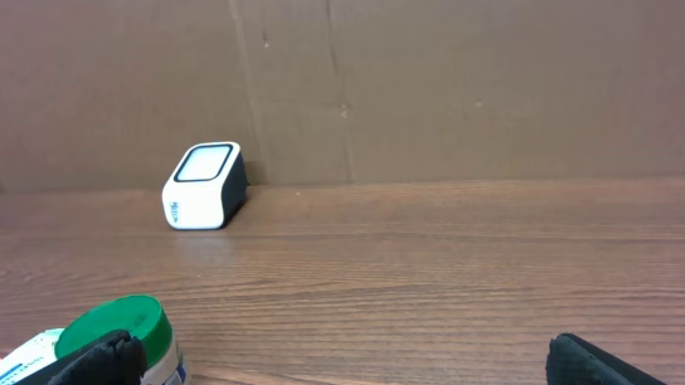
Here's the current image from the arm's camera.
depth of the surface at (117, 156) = 758 millimetres.
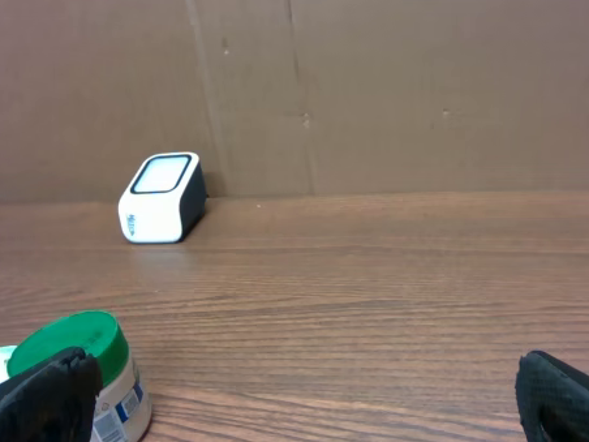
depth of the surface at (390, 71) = 548 millimetres.
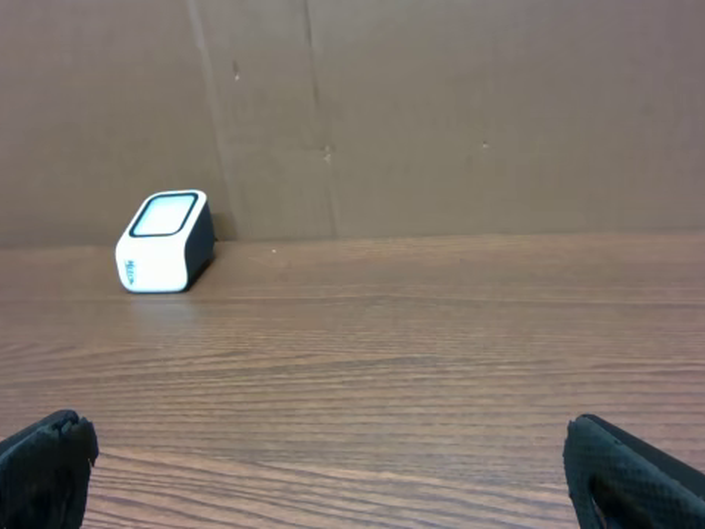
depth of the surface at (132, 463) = 331 millimetres.
